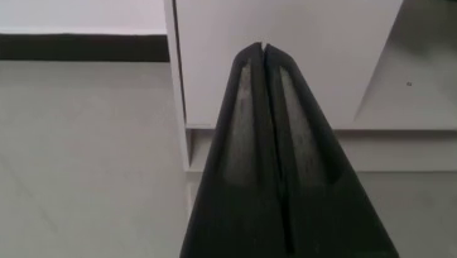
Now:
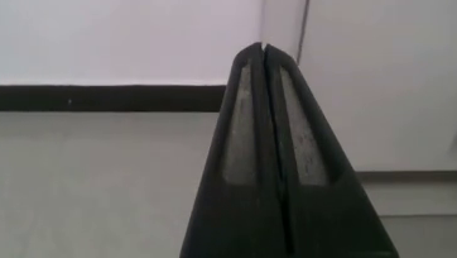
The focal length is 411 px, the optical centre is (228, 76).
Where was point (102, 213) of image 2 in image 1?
[17, 162]
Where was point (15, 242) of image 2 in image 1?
out of view
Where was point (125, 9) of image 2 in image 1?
out of view
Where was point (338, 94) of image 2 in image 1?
[219, 48]
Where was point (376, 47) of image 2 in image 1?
out of view
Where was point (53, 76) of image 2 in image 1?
out of view
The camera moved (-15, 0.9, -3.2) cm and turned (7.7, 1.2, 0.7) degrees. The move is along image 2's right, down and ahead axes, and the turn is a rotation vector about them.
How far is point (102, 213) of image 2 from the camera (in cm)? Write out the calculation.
In image 1: (17, 162)
Lens distortion: small
With the camera's turn undone = (17, 162) rotated by (-7.7, -1.2, -0.7) degrees = (-1, 226)
Shift in x = -1 - 102 = -103 px
Pixels from centre = -1 - 228 = -229 px
Depth = (focal length * move right - pixels from centre * move ahead) / shift = (411 * (-15) - (-229) * (-3.2)) / (-103) = (-6165 - 732.8) / (-103) = -6897.8 / (-103) = 67.0 cm
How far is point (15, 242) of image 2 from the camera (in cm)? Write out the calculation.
In image 1: out of view, so can't triangulate
Estimated depth ≈ 62.3 cm
